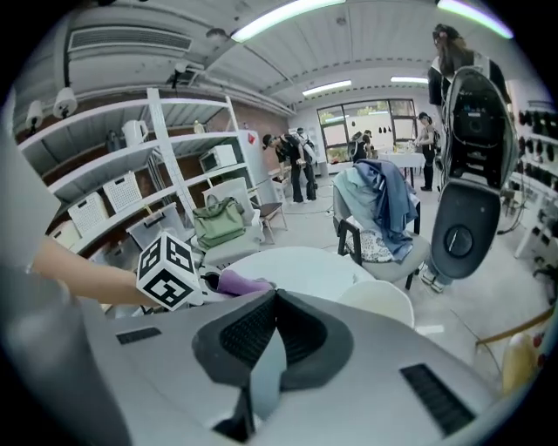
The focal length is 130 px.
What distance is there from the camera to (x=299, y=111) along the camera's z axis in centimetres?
387.0

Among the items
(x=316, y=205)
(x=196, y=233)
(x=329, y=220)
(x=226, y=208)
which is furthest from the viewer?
(x=316, y=205)

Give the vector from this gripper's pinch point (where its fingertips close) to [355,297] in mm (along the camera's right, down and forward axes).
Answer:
(119, 53, 56)

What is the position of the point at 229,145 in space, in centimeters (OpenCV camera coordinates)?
(-60.5, -97.5, 141.9)

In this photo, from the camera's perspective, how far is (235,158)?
1685mm

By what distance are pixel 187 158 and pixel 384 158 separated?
315.1cm

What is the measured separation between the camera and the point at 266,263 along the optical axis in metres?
0.387

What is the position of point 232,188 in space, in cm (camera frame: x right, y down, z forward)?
(-43.2, -33.9, 115.6)

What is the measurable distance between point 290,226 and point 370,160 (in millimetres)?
1435

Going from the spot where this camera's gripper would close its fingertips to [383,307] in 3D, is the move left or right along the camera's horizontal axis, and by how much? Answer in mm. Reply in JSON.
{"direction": "right", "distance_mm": 160}

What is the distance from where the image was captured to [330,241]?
1400mm

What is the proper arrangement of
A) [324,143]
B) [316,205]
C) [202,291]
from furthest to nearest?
[324,143]
[316,205]
[202,291]

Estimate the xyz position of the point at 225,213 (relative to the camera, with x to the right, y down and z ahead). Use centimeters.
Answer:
(-48.1, -10.1, 112.9)

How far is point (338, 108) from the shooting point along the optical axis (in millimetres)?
3459

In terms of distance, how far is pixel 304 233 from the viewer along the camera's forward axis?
169.9cm

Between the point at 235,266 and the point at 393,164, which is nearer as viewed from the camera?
the point at 235,266

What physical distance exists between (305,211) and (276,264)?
2008 millimetres

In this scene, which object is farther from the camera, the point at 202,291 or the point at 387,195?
the point at 387,195

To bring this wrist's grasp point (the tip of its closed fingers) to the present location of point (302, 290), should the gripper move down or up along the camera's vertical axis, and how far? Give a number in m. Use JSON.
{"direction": "down", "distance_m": 0.092}

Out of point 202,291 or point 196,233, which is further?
point 196,233

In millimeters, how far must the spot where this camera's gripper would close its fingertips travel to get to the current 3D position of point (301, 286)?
206

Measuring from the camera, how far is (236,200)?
1.172 m

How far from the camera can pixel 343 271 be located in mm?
281

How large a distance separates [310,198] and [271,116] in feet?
9.560

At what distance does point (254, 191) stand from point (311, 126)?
408.1 centimetres

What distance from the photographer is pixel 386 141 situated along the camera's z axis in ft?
10.832

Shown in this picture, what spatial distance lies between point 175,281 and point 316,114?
5.583m
